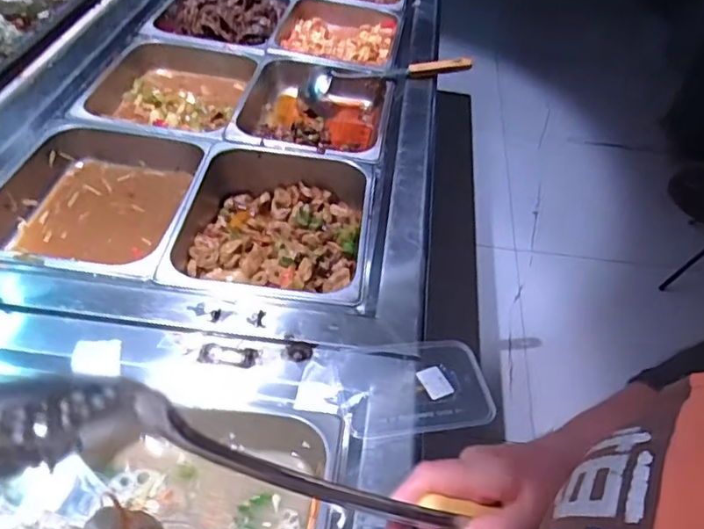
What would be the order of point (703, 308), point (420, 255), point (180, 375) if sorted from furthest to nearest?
1. point (703, 308)
2. point (420, 255)
3. point (180, 375)

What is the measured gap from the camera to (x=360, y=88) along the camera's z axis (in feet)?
3.99

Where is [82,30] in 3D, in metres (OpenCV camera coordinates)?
(-0.485, -0.423, 1.167)

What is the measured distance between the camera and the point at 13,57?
1.02m

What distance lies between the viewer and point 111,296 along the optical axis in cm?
73.5

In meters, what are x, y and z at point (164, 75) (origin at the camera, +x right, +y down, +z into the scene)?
(-0.357, -0.363, 1.221)

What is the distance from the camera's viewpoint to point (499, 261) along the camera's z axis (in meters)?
2.05

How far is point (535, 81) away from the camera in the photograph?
2.62m

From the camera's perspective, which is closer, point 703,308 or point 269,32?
point 269,32

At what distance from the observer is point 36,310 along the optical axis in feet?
2.33

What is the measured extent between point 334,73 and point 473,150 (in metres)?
1.28

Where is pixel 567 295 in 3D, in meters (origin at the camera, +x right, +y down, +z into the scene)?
(0.726, 0.105, 1.957)

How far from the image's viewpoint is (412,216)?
88.0 centimetres

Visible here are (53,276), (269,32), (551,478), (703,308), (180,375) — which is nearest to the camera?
(551,478)

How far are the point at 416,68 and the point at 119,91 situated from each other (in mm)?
555

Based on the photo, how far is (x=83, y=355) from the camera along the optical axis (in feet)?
2.19

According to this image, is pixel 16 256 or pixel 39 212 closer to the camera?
pixel 16 256

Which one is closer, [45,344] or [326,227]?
[45,344]

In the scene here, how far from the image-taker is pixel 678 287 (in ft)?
6.35

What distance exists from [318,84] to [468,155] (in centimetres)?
126.5

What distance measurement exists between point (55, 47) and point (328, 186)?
0.54 meters

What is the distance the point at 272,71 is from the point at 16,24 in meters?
0.46

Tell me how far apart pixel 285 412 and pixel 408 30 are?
1.04 m
